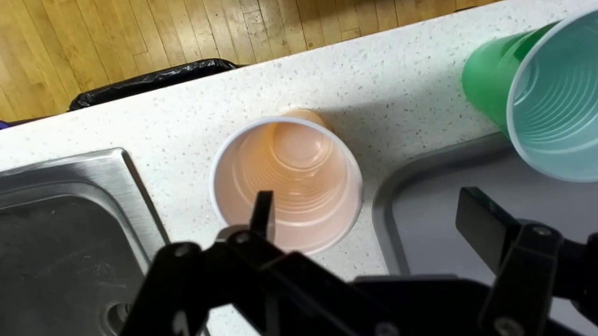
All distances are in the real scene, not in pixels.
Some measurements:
**Question:** What's the spatial distance between pixel (x=335, y=37) and pixel (x=100, y=109)? A rough figure will do. Use a full sentence.
**Answer:** The direct distance between pixel (x=335, y=37) and pixel (x=100, y=109) works out to 92 cm.

**Question:** Pixel (x=298, y=84) — depth? A rough figure will do. Use a full sentence.
**Answer:** Looking through the camera, pixel (x=298, y=84) is about 30 cm away.

**Question:** Please tell me the depth of pixel (x=309, y=234) as seen from the camera. A rough figure will do. Use a full sentence.
**Answer:** The picture puts pixel (x=309, y=234) at a depth of 24 cm.

**Question:** Please tell me the depth of pixel (x=100, y=109) as seen from the camera. A rough figure will do. Use a full sentence.
**Answer:** The range from the camera to pixel (x=100, y=109) is 32 cm.

**Question:** If I'm looking through this camera, how far away is pixel (x=56, y=58)? A rough figure will do. Use a full sentence.
**Answer:** From the viewpoint of this photo, pixel (x=56, y=58) is 120 cm away.

